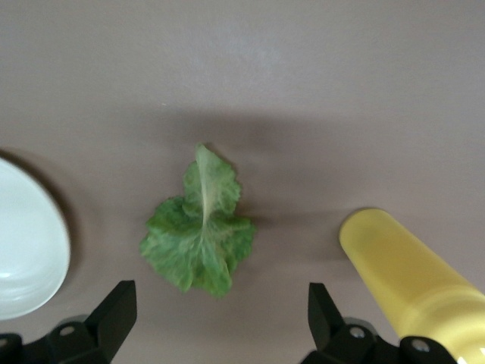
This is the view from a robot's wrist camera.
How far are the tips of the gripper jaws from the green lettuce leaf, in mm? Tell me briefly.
Measured at the fingertips, my distance to the green lettuce leaf is 155 millimeters.
